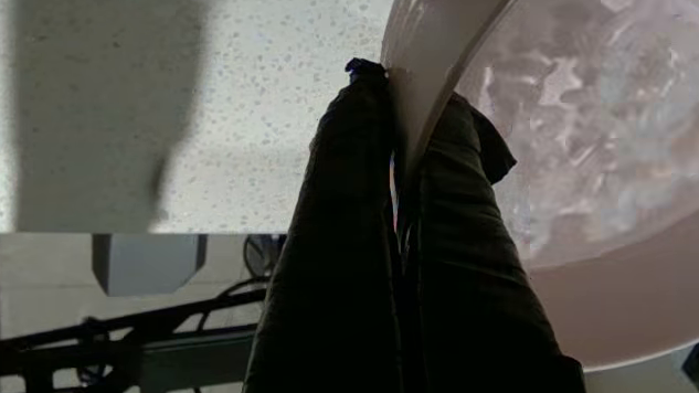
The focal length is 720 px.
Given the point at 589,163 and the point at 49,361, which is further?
the point at 49,361

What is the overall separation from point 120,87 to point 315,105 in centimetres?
10.8

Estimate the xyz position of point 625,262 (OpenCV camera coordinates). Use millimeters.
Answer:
(73, 17, 196)

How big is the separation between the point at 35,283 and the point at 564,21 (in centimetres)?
159.1

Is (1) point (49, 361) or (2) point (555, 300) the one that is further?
(1) point (49, 361)

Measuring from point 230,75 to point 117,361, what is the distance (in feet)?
0.63

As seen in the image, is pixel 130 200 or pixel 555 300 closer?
pixel 555 300

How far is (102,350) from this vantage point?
43.4cm

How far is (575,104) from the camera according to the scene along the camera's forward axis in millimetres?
176

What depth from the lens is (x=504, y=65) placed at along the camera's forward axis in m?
0.17

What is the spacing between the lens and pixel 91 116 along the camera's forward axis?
36.0cm

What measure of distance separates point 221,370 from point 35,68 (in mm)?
233

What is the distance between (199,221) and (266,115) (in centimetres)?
8.0

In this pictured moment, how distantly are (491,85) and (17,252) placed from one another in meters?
1.50

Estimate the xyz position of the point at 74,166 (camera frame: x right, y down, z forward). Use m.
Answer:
(-0.145, -0.016, 0.376)

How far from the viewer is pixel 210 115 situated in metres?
0.39

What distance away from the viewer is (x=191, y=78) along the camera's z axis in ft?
1.20

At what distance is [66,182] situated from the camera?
38.2 cm

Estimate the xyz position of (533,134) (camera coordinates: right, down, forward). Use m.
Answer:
(0.045, -0.015, 0.178)

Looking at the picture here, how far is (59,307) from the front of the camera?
162.5 centimetres

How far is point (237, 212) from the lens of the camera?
43.4 centimetres
